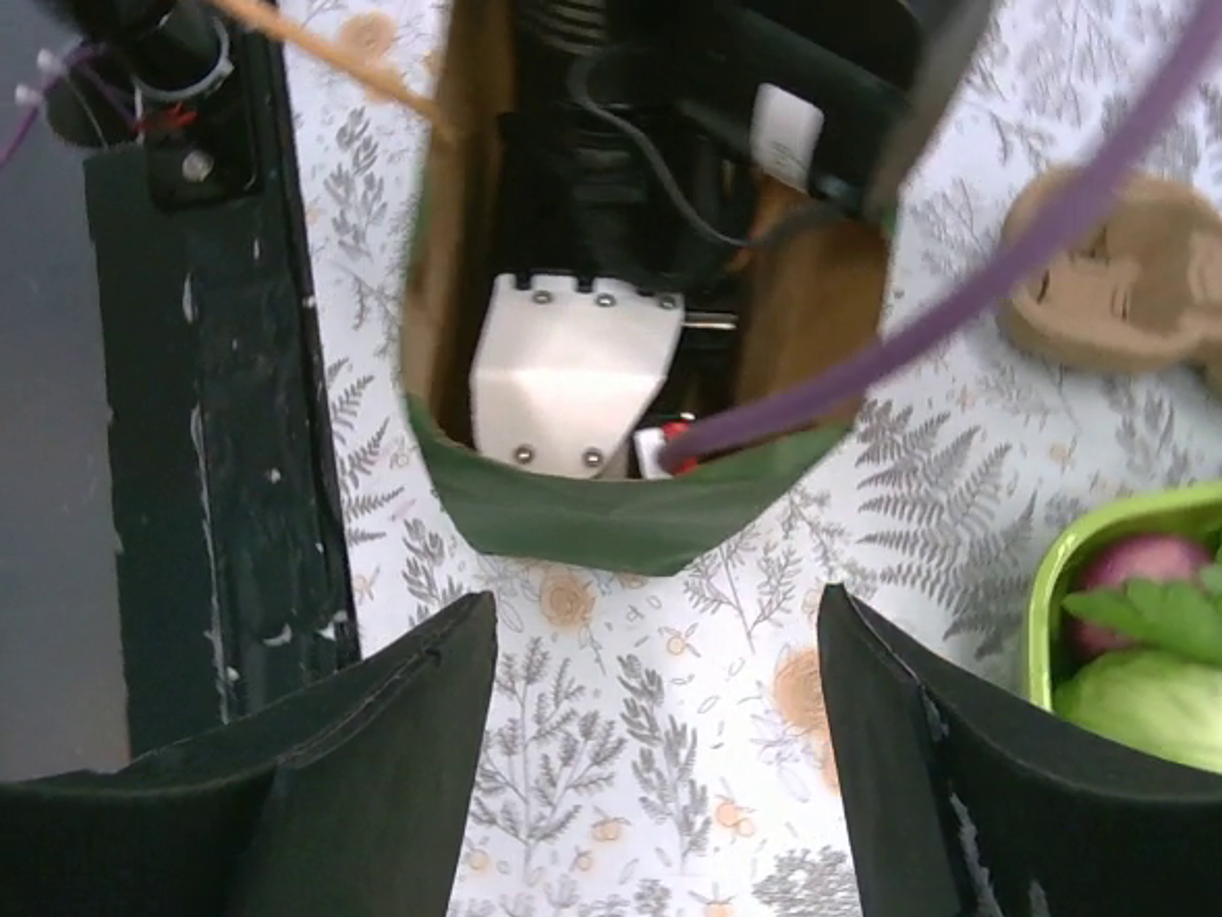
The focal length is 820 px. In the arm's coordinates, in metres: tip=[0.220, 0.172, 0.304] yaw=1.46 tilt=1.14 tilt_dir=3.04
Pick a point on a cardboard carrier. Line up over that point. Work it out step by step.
Cardboard carrier: pixel (814, 289)
Spot straight below the gripper: (676, 688)
Offset right in the picture: about 0.043 m
Offset up in the picture: about 0.100 m
Picture right, in the arm's axes = (cos(yaw), sin(yaw)) = (cos(1.46), sin(1.46)) = (0.111, 0.994)
Picture up, in the arm's axes = (-sin(yaw), cos(yaw)) = (-0.994, 0.111)
Move = offset right * picture right + offset up * picture up = 0.043 * (0.111, 0.994) + 0.100 * (-0.994, 0.111) = (-0.095, 0.054) m
New position = tip + move = (0.220, 0.172) + (-0.095, 0.054) = (0.125, 0.226) m
Distance to move = sqrt((-0.095)^2 + 0.054^2) = 0.109 m
Already lined up (within 0.02 m)? 0.109 >= 0.02, so no
